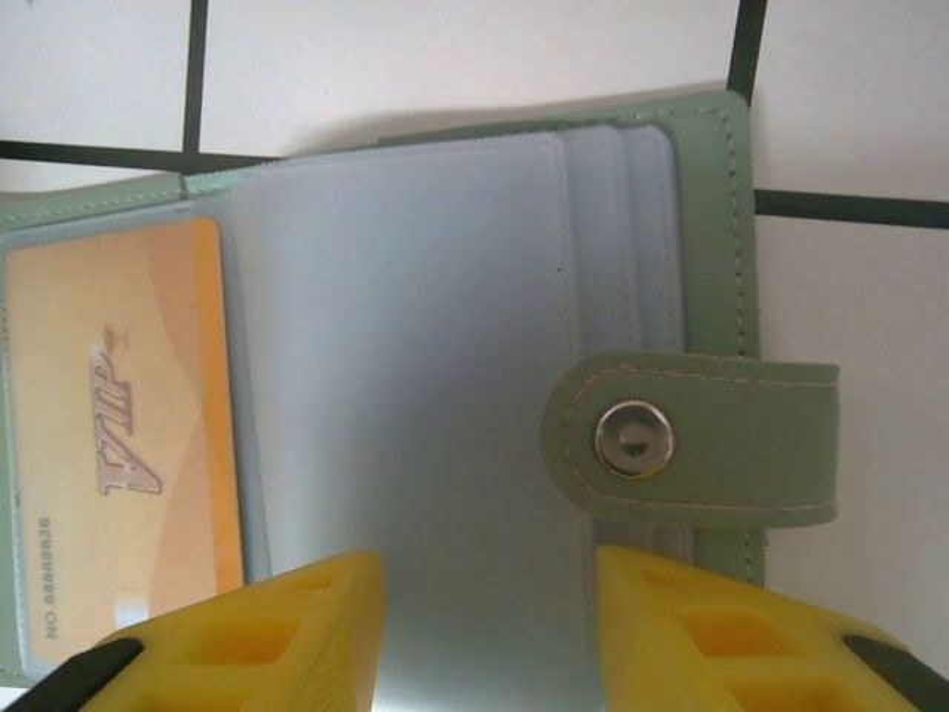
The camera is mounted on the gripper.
Input: Gripper needs to face the snap strap @ (690, 436). What's the shift across and up/down? Report lengths in centimeters.
Output: 2.5 cm to the right and 3.1 cm up.
Input: left or right to line up w/ the tan-orange credit card @ (126, 475)?
Output: Left.
